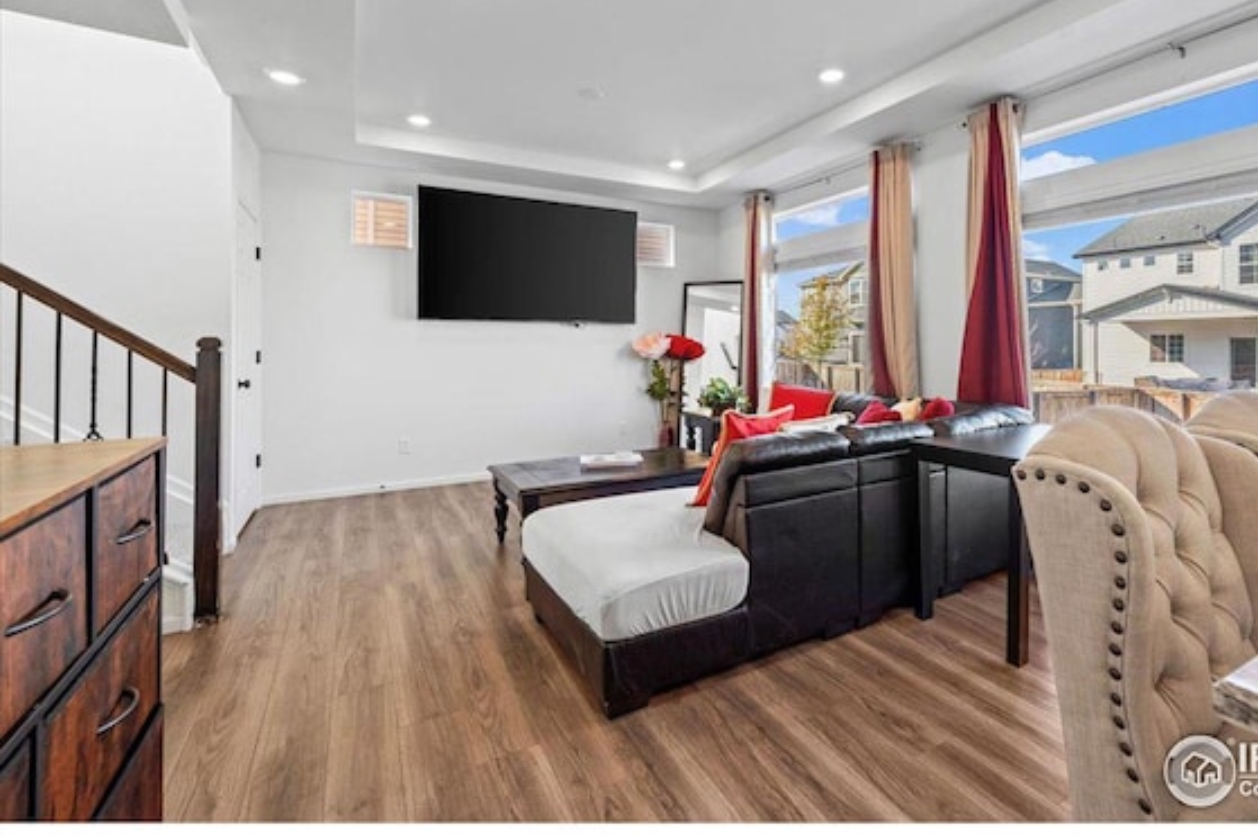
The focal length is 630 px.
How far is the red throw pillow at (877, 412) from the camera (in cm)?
334.8
